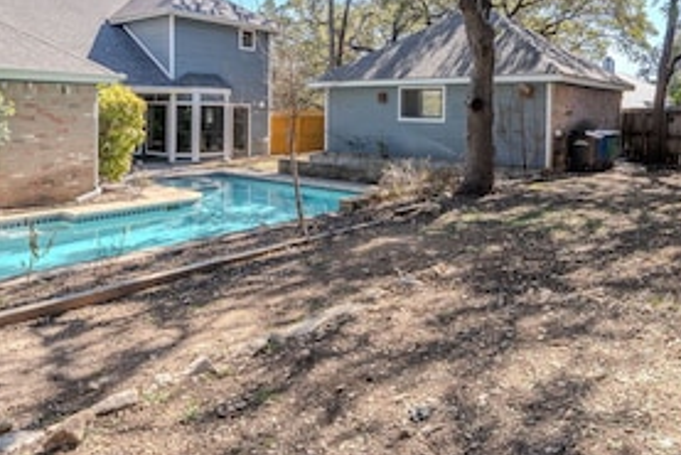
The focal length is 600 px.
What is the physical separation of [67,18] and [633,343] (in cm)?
1988

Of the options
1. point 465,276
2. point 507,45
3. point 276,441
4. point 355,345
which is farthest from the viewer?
point 507,45

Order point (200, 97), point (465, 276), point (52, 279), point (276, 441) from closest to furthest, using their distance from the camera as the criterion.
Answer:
point (276, 441), point (465, 276), point (52, 279), point (200, 97)

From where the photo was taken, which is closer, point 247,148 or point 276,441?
point 276,441

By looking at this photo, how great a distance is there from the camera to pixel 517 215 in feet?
27.4

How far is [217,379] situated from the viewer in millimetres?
3763

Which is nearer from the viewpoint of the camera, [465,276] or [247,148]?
[465,276]

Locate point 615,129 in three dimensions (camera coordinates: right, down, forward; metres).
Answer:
(7.74, -2.85, 16.32)

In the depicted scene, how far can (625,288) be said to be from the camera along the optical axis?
15.3ft

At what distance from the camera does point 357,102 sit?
17.7 m

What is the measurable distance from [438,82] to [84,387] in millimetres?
13054

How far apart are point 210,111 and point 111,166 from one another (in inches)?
252

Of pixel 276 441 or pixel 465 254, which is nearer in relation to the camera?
pixel 276 441

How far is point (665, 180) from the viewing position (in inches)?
441

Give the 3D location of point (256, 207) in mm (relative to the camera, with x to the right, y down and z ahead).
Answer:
(-1832, -573, 13715)

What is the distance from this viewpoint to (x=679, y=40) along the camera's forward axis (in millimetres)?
24992

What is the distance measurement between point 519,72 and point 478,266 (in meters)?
10.0

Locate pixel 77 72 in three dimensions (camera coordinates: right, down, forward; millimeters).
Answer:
(-5183, -3159, 11859)

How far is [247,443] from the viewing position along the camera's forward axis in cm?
299

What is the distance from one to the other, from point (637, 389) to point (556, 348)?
667 mm

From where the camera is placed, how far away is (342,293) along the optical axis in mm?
5310

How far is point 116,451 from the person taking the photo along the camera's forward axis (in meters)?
3.08

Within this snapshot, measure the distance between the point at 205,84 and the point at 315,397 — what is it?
674 inches
